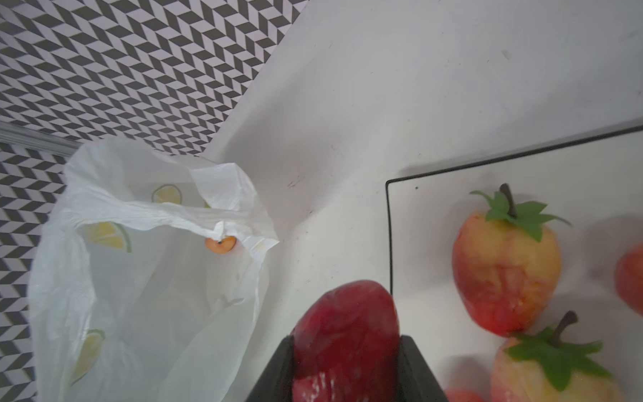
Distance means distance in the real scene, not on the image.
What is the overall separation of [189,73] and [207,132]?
0.541ft

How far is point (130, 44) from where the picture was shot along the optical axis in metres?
0.447

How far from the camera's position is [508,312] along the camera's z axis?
0.131m

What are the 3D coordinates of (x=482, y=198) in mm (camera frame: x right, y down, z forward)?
(118, -1, 175)

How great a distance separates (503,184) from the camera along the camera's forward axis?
0.546 feet

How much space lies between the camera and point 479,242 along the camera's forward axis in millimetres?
146

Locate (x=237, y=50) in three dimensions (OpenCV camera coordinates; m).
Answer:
(-0.164, -0.277, 0.478)

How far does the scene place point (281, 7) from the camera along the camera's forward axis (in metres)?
0.422

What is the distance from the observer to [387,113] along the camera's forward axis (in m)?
0.249

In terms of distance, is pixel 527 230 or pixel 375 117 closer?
pixel 527 230

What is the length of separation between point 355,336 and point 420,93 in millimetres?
217

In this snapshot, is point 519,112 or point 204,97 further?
point 204,97

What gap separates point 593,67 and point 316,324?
21.5 centimetres

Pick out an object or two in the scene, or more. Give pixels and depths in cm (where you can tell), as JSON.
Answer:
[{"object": "small orange fruit", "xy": [221, 244]}, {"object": "red strawberry", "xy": [346, 324], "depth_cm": 8.0}]

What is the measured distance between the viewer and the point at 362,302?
0.277ft

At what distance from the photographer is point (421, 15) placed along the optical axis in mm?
244

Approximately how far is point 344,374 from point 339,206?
203 mm

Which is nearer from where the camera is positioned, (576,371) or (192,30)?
(576,371)
